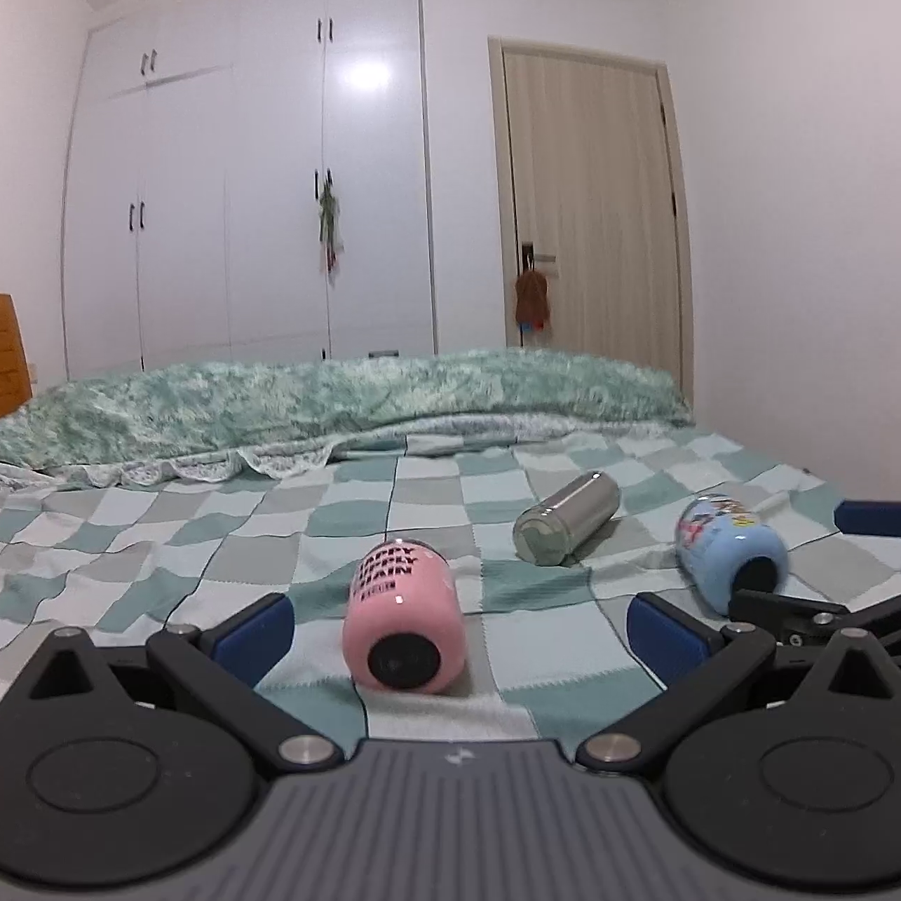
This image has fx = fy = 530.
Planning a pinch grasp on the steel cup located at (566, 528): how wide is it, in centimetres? 6.0
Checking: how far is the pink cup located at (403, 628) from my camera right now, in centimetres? 30.3
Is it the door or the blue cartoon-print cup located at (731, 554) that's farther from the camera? door
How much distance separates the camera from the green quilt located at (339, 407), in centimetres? 97.5
